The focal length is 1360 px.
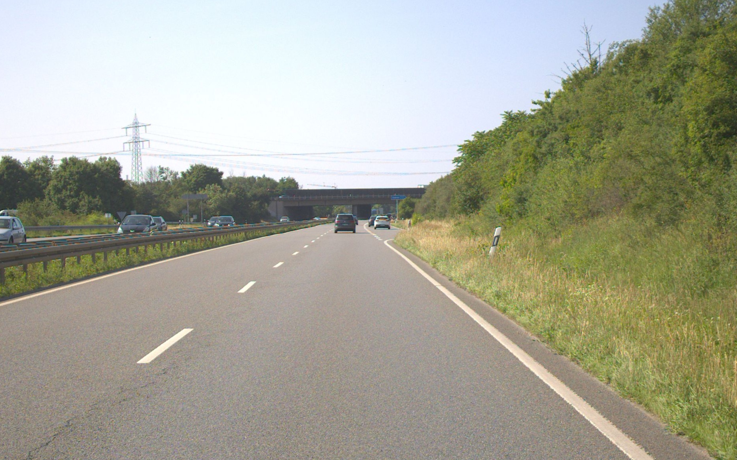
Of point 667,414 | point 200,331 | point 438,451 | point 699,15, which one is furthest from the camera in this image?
point 699,15

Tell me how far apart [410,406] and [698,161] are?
16.9 meters

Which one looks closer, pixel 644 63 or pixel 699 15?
pixel 699 15

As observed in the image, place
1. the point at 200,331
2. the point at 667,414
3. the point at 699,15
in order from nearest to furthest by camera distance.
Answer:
the point at 667,414, the point at 200,331, the point at 699,15

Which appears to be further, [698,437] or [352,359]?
[352,359]

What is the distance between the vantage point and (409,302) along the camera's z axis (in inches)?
882

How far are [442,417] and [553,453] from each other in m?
1.50

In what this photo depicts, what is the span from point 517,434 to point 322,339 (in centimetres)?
674

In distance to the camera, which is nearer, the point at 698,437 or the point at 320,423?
the point at 698,437

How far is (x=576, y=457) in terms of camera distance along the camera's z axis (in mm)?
8389

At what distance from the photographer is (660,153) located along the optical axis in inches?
1126

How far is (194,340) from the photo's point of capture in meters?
15.6

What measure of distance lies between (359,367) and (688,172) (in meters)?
17.4

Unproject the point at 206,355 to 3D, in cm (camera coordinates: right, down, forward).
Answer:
(-168, 130, 1404)

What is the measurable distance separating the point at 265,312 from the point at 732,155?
9.64 m

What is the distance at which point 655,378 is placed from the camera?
11273mm

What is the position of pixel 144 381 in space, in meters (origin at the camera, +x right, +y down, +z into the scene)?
(-1.96, 1.32, 11.90)

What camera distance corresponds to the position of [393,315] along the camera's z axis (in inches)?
773

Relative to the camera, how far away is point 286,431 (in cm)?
924

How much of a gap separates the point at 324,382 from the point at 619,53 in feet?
144

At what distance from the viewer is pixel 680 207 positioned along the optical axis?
90.0 ft

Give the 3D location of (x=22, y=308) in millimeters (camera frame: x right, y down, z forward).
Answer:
(-5381, 1210, 21123)

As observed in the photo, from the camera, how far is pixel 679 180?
2855 cm
